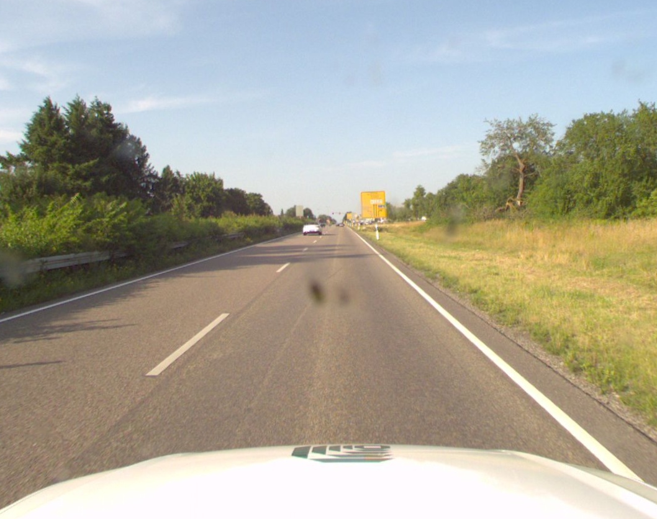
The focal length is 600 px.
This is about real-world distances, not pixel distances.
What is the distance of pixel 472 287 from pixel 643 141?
33432 millimetres

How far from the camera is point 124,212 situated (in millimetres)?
19179

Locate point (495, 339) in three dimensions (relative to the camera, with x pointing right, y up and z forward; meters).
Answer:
(2.11, -0.98, 7.71)

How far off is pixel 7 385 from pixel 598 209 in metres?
40.3

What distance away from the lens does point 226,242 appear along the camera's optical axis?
108ft

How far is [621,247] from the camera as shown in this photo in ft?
65.3

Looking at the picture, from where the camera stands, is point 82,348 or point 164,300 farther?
point 164,300

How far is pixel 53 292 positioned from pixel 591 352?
34.9 ft

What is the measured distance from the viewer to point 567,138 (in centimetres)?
4612

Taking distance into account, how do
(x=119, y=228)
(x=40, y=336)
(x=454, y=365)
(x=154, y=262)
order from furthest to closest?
1. (x=154, y=262)
2. (x=119, y=228)
3. (x=40, y=336)
4. (x=454, y=365)

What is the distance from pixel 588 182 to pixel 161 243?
30.5m

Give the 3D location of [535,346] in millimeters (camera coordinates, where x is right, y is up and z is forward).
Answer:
(2514, -1026, 7389)

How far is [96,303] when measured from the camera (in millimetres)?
11875

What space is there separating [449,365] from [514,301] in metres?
4.96

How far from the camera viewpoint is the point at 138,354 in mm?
7128

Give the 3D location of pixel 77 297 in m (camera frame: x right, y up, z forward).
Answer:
(-5.25, -0.76, 12.77)

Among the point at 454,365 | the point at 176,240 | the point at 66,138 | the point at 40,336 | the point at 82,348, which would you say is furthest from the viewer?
the point at 66,138

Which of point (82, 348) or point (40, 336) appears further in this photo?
point (40, 336)

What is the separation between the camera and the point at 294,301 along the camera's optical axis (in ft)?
37.3

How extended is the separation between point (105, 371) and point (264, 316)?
353cm

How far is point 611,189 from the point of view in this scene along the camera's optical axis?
39557 millimetres

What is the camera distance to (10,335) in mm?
8547

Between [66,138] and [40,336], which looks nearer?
[40,336]
